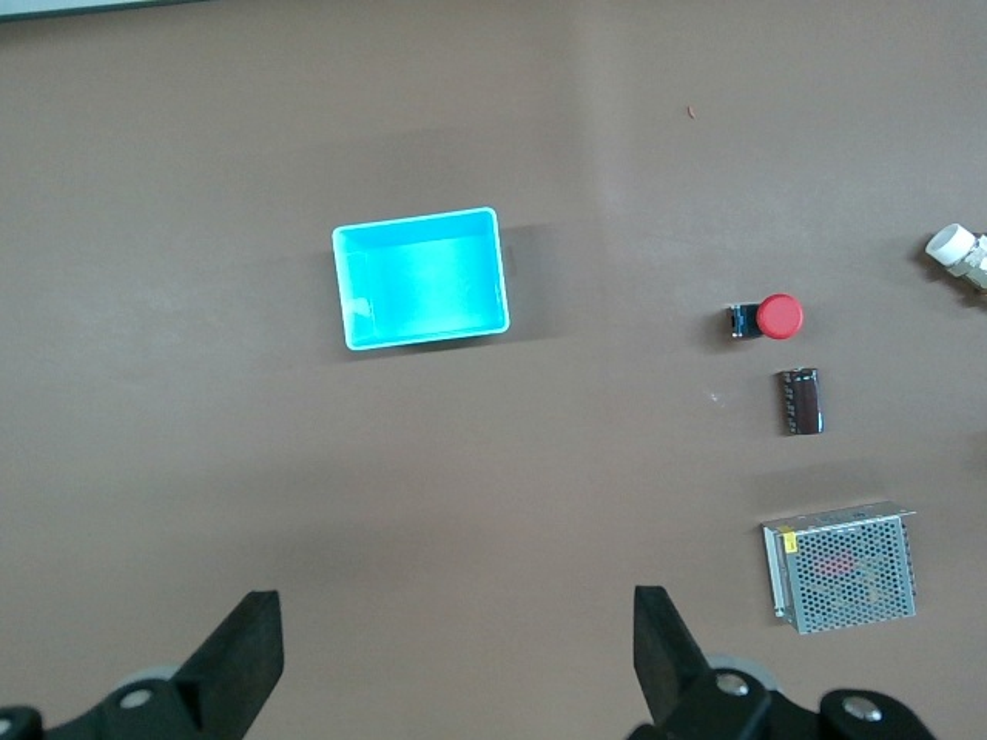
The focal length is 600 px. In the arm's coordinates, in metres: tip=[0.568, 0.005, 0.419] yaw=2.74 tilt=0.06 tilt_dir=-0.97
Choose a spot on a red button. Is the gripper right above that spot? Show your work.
Red button: pixel (779, 312)
Spot straight below the gripper: (509, 414)
Error right in the picture: about 0.232 m
Error up in the picture: about 0.092 m
Picture right, in the arm's axes = (cos(yaw), sin(yaw)) = (cos(2.74), sin(2.74)) = (-0.920, 0.391)
Picture up, in the arm's axes = (-sin(yaw), cos(yaw)) = (-0.391, -0.920)
Move = error right * picture right + error up * picture up = 0.232 * (-0.920, 0.391) + 0.092 * (-0.391, -0.920) = (-0.249, 0.006) m
New position = tip + move = (0.568, 0.005) + (-0.249, 0.006) = (0.319, 0.011) m
Length of the move = sqrt((-0.249)^2 + 0.006^2) = 0.249 m
Lined up (within 0.02 m)? 0.249 >= 0.02, so no
